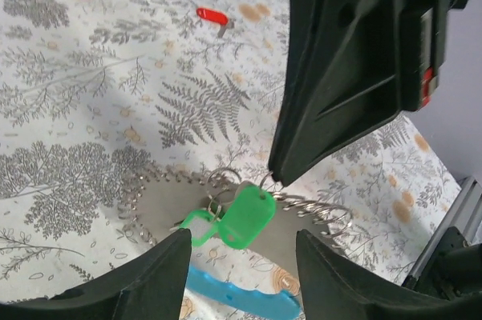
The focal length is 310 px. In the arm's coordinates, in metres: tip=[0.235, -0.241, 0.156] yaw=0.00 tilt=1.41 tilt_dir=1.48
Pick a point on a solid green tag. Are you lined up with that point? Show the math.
Solid green tag: at (252, 211)
Where the gripper would land if lowered vertically: (158, 293)
Gap right in the picture ≈ 0.008 m
Gap up in the picture ≈ 0.015 m
Picture right, in the arm's axes = (cos(yaw), sin(yaw)) = (cos(0.00), sin(0.00)) = (1.000, 0.000)
Picture up, in the arm's axes = (-sin(yaw), cos(yaw)) = (0.000, 1.000)
Move = gap right × picture right + gap up × picture up = 0.008 × (1.000, 0.000) + 0.015 × (0.000, 1.000) = (0.008, 0.015) m
Goal = tip + move = (0.235, -0.241) + (0.008, 0.015) = (0.243, -0.226) m
Distance to move = √(0.008² + 0.015²) = 0.017 m
Lined up (within 0.02 m)? 0.017 < 0.02, so yes
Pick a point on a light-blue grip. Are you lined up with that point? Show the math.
Light-blue grip: at (281, 307)
Where the gripper would land if lowered vertically: (158, 293)
Gap right in the picture ≈ 0.066 m
Gap up in the picture ≈ -0.019 m
Picture right, in the arm's axes = (cos(yaw), sin(yaw)) = (cos(0.00), sin(0.00)) = (1.000, 0.000)
Picture up, in the arm's axes = (-sin(yaw), cos(yaw)) = (0.000, 1.000)
Move = gap right × picture right + gap up × picture up = 0.066 × (1.000, 0.000) + (-0.019) × (0.000, 1.000) = (0.066, -0.019) m
Goal = tip + move = (0.235, -0.241) + (0.066, -0.019) = (0.301, -0.260) m
Distance to move = √(0.066² + (-0.019)²) = 0.069 m
Lined up (within 0.02 m)? 0.069 ≥ 0.02, so no
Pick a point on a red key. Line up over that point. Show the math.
Red key: at (214, 16)
Where the gripper would land if lowered vertically: (158, 293)
Gap right in the picture ≈ 0.024 m
Gap up in the picture ≈ 0.397 m
Picture right, in the arm's axes = (cos(yaw), sin(yaw)) = (cos(0.00), sin(0.00)) = (1.000, 0.000)
Picture up, in the arm's axes = (-sin(yaw), cos(yaw)) = (0.000, 1.000)
Move = gap right × picture right + gap up × picture up = 0.024 × (1.000, 0.000) + 0.397 × (0.000, 1.000) = (0.024, 0.397) m
Goal = tip + move = (0.235, -0.241) + (0.024, 0.397) = (0.259, 0.156) m
Distance to move = √(0.024² + 0.397²) = 0.398 m
Lined up already (within 0.02 m)? 0.398 ≥ 0.02, so no
